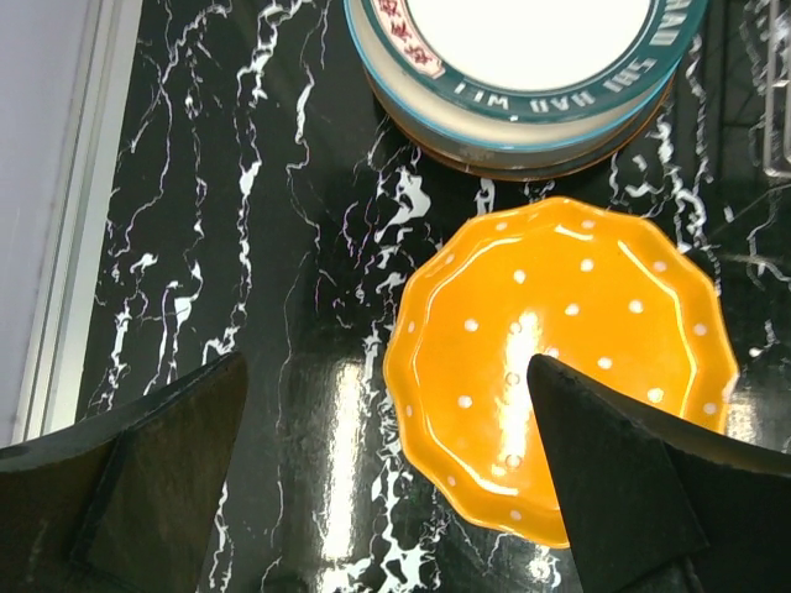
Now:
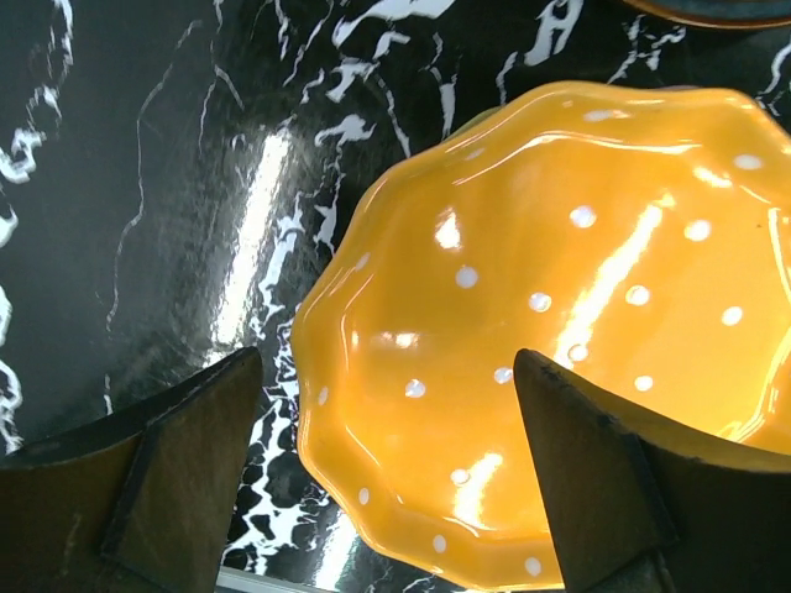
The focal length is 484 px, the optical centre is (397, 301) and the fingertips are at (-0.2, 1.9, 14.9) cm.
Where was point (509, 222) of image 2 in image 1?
[483, 290]
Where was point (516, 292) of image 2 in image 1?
[500, 326]
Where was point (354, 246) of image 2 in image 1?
[403, 318]
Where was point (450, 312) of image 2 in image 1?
[469, 348]
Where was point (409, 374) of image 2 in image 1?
[458, 392]
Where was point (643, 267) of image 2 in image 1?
[566, 293]
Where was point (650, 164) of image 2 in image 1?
[542, 240]
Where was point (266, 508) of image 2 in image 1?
[395, 553]
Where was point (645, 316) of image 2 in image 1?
[582, 320]
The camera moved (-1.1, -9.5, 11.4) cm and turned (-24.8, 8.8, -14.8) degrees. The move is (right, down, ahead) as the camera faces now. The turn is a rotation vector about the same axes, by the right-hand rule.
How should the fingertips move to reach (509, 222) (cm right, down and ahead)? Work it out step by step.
Match in image 1: (483, 290)
Lens distortion: small
Corrected for the turn = (483, 290) rotated by (24.8, -8.8, 14.8) degrees = (441, 84)
Shift in y = 84 - 222 = -138 px
Pixels from centre = 84 - 301 = -217 px
Depth = (focal length * move down - pixels from centre * move ahead) / shift = (484 * (-9.5) - (-217) * 11.4) / (-138) = (-4598 - (-2473.8)) / (-138) = -2124.2 / (-138) = 15.4 cm
Right of the camera = (x - centre x) * depth / focal length = (509 - 397) * 15.4 / 484 = 3.6 cm
Down from the camera = (y - centre y) * depth / focal length = (222 - 301) * 15.4 / 484 = -2.5 cm
From the fingertips = (right, down, depth) - fingertips = (3.6, -2.5, 15.4) - (-0.2, 1.9, 14.9) = (3.8, -4.4, 0.5) cm
If I closed now, would that point be between the fingertips? no
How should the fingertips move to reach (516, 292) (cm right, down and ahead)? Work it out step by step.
Match in image 1: (500, 326)
Lens distortion: small
Corrected for the turn = (500, 326) rotated by (24.8, -8.8, 14.8) degrees = (446, 129)
Shift in y = 129 - 292 = -163 px
Pixels from centre = 129 - 301 = -172 px
Depth = (focal length * move down - pixels from centre * move ahead) / shift = (484 * (-9.5) - (-172) * 11.4) / (-163) = (-4598 - (-1960.8)) / (-163) = -2637.2 / (-163) = 16.2 cm
Right of the camera = (x - centre x) * depth / focal length = (516 - 397) * 16.2 / 484 = 4.0 cm
Down from the camera = (y - centre y) * depth / focal length = (292 - 301) * 16.2 / 484 = -0.3 cm
From the fingertips = (right, down, depth) - fingertips = (4.0, -0.3, 16.2) - (-0.2, 1.9, 14.9) = (4.2, -2.2, 1.3) cm
If I closed now, would that point be between the fingertips? no
